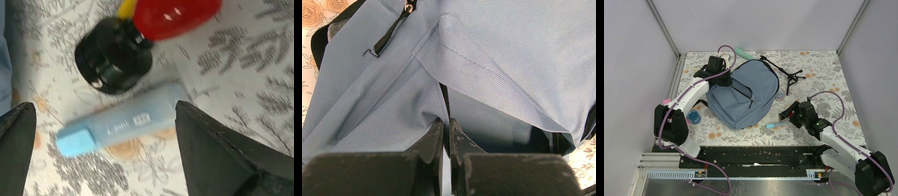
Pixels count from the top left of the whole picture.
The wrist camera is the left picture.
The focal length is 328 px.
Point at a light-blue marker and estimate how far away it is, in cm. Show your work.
Location: (122, 128)
Edges: (117, 105), (128, 139)
Apparent size = sqrt((128 - 117)^2 + (139 - 105)^2) = 36 px
Physical size: about 2.2 cm
Depth = focal length * physical size / apparent size = 328 * 2.2 / 36 = 20.0 cm
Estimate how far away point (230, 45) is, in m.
0.163
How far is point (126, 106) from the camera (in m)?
0.204
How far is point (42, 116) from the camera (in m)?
0.280
